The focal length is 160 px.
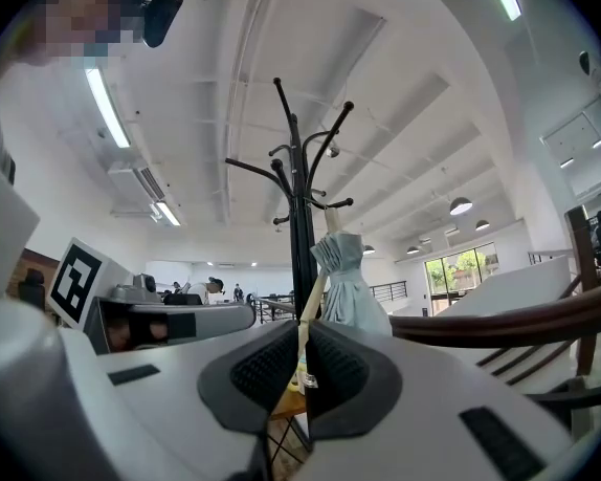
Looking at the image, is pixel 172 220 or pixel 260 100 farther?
pixel 172 220

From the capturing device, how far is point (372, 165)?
3112 mm

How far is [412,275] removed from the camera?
18.497ft

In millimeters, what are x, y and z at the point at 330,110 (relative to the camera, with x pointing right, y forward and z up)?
(427, 1885, 1863)

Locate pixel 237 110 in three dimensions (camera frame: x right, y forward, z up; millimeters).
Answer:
(-856, 1716, 1769)

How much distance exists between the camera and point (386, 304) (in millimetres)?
5486

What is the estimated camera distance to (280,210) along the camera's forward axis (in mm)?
4430

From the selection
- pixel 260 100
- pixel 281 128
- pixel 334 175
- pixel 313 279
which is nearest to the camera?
pixel 313 279

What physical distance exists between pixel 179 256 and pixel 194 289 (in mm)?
2765

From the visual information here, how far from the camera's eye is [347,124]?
2.27 m

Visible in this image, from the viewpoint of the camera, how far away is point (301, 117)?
2.12 metres

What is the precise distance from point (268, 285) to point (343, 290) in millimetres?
4783

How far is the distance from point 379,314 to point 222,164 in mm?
3266

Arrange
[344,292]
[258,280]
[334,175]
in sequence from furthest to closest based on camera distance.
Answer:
[258,280], [334,175], [344,292]

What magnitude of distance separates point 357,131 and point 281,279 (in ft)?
14.06

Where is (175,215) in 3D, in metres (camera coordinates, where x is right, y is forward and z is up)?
(-2.971, 3.166, 0.610)

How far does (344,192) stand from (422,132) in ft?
7.38

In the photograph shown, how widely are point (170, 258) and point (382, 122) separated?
5.96 metres

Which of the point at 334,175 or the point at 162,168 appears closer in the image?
the point at 162,168

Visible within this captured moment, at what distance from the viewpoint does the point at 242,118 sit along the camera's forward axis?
1865 mm

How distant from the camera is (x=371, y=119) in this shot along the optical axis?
7.146ft

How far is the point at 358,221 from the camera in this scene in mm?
5165

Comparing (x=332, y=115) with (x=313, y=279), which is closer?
(x=313, y=279)
